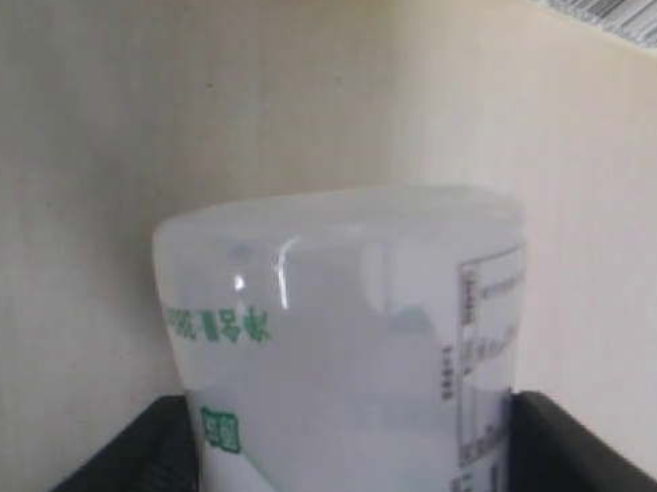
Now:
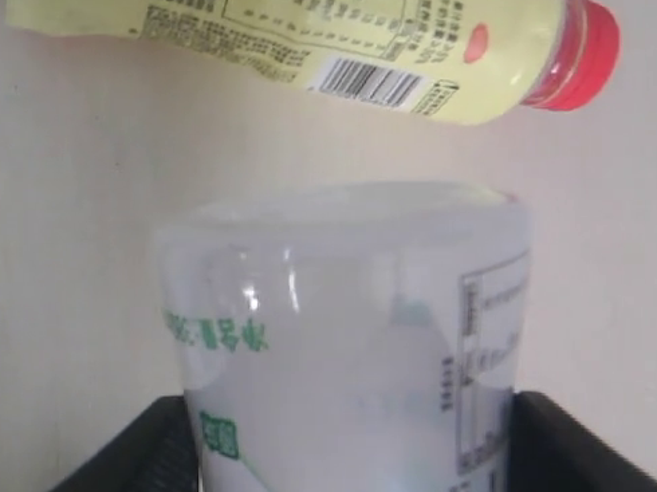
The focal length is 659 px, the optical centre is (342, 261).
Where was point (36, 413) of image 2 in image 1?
[36, 446]
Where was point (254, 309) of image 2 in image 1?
moved
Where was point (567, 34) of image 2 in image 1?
out of view
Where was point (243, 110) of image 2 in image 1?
[405, 19]
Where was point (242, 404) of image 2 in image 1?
moved
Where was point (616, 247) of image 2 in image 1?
out of view
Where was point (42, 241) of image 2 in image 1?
[75, 184]
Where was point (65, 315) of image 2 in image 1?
[97, 303]
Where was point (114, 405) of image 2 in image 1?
hidden
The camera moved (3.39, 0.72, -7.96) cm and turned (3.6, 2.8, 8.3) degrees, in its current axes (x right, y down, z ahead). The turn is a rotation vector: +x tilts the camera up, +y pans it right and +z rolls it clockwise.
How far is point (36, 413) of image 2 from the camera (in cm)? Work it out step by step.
Same point in image 1: (36, 446)
Lens distortion: small
Without the rotation = (36, 446) rotated by (-3.6, -2.8, -8.3) degrees = (23, 543)
Shift in y = 543 - 413 = 130 px
Pixels from centre = 543 - 261 = 282 px
Depth = (focal length * move down - pixels from centre * move ahead) / shift = (659 * 0.72 - 282 * (-7.96)) / 130 = (474.48 - (-2244.72)) / 130 = 2719.2 / 130 = 20.9 cm
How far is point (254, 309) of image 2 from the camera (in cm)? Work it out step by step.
Same point in image 1: it moved, so can't triangulate
Estimated depth ≈ 8.2 cm
